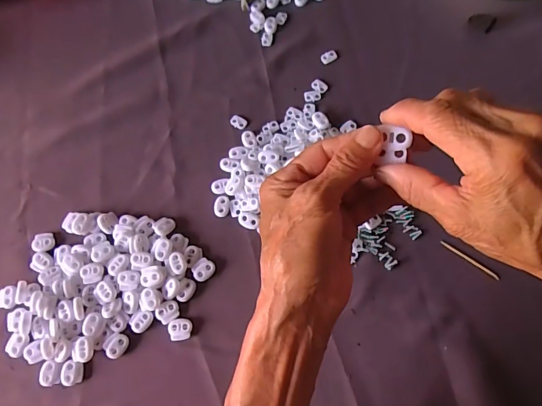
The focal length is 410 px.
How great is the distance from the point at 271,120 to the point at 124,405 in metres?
0.319

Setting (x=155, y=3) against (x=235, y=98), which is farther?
(x=155, y=3)

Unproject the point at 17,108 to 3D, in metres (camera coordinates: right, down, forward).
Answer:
(-0.295, -0.110, 0.473)

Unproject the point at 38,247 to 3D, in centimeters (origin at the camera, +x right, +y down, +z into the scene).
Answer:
(-23.6, 4.5, 41.2)

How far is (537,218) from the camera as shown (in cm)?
18.6

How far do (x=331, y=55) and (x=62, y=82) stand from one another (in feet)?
1.055

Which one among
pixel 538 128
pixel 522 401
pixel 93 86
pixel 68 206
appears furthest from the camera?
pixel 93 86

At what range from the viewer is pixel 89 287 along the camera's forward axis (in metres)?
0.395

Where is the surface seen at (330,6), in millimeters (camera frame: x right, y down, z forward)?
(74, -246, 510)

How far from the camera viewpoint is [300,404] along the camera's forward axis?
0.241 metres

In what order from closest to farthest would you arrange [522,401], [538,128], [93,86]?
[538,128] < [522,401] < [93,86]

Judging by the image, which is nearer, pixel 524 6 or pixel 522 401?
pixel 522 401

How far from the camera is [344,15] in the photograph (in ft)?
1.654

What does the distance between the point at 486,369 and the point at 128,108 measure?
451 mm

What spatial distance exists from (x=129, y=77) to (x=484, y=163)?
417 mm

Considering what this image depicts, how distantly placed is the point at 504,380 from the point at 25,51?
62.7 cm

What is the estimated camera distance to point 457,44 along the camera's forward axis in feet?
1.570

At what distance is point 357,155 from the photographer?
0.228 meters

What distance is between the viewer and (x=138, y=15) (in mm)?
514

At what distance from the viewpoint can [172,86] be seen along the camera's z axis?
47.7cm

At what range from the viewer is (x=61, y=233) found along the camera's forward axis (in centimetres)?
42.3

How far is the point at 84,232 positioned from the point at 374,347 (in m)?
0.306

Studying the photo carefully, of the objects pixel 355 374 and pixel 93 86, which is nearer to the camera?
pixel 355 374
